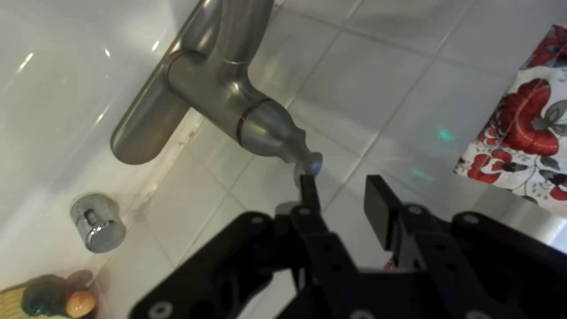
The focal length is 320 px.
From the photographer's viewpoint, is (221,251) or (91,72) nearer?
(221,251)

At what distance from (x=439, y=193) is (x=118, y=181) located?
35.8cm

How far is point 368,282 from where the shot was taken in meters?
0.083

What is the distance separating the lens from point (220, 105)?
0.941ft

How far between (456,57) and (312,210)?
0.235 metres

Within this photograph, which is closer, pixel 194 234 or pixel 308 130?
pixel 308 130

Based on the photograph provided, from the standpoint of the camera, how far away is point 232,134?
286mm

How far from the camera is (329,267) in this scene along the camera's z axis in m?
0.088

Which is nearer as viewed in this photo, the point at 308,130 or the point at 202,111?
the point at 202,111

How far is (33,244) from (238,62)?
0.329 meters

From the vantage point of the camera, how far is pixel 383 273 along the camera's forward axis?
0.313 feet

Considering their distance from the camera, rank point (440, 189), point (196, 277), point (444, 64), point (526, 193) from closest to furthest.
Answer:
point (196, 277) → point (526, 193) → point (440, 189) → point (444, 64)

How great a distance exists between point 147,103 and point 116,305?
25.8cm

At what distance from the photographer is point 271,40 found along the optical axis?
1.357 ft

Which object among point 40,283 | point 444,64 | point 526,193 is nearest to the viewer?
point 526,193

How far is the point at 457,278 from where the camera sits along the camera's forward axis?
83mm

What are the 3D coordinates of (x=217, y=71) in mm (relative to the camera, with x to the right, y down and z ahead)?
(-56, -73, 271)

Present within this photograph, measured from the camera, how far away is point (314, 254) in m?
0.093

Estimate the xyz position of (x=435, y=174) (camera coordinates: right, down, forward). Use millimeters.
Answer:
(122, 12, 263)

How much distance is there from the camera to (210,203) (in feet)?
1.242

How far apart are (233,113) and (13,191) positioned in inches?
10.19

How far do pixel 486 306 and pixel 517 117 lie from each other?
11.7 centimetres

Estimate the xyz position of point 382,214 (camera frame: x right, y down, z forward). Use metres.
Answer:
(0.044, 0.024, 0.145)
